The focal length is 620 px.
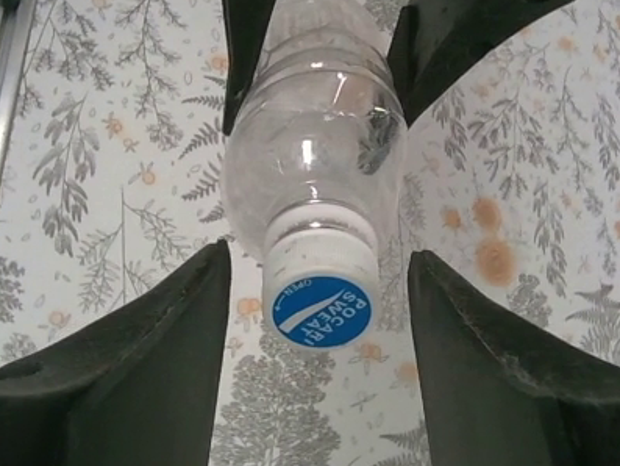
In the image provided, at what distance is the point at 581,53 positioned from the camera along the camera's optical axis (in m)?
0.629

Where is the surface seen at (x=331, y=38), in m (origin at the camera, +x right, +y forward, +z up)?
(0.008, 0.210, 0.068)

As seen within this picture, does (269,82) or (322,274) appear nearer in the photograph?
(322,274)

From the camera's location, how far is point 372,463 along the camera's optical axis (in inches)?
17.17

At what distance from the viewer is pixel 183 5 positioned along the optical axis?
0.461m

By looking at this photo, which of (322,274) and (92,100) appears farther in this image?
(92,100)

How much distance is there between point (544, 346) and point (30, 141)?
382 mm

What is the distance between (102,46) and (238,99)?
0.248 metres

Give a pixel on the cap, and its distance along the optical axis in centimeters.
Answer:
(322,297), 15.1 centimeters

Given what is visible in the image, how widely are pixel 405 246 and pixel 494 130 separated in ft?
0.508

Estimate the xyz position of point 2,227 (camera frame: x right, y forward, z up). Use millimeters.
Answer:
(-188, 379, 4)

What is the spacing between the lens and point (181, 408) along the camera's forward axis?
0.103 m

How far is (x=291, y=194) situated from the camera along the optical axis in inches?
6.71

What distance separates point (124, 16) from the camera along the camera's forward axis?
44.0cm

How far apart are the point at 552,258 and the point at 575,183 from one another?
86 millimetres

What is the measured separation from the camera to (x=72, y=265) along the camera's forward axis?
0.389 m

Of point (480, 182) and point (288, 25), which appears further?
point (480, 182)

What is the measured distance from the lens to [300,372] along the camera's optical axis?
0.431 meters
